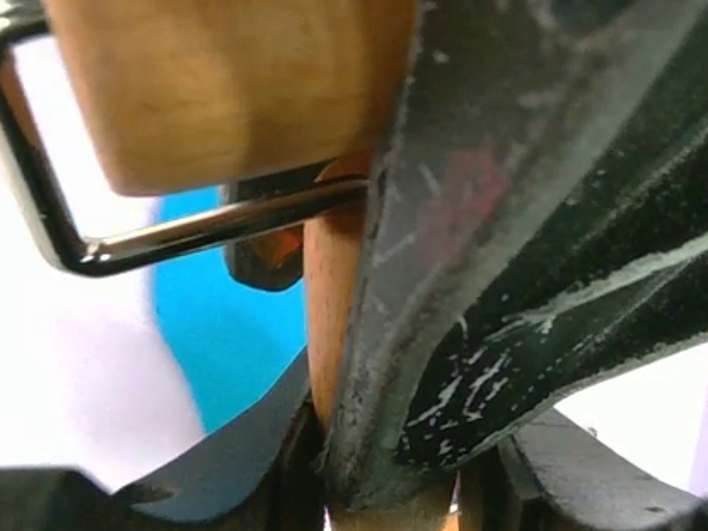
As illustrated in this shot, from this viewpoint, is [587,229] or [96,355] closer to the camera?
[587,229]

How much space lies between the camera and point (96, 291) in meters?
0.20

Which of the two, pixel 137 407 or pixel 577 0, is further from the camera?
pixel 137 407

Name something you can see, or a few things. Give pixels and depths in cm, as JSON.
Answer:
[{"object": "steel bracket", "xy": [36, 168], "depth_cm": 6.2}]

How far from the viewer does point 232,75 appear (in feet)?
0.17

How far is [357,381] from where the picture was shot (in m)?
0.07

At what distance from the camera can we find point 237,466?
84 millimetres

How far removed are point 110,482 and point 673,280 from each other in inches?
6.94

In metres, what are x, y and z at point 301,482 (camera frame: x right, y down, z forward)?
(-0.006, 0.026, 0.090)

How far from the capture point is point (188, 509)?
0.214 feet

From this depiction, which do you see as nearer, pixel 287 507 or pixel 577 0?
pixel 577 0

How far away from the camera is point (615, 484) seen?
78mm

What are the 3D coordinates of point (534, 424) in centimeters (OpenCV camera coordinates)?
(2.5, 2.1, 9.9)

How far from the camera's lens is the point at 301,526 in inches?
3.52

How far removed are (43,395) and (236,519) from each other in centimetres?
15.2

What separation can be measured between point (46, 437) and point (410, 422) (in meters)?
0.15

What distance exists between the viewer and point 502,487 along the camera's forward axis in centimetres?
9.0
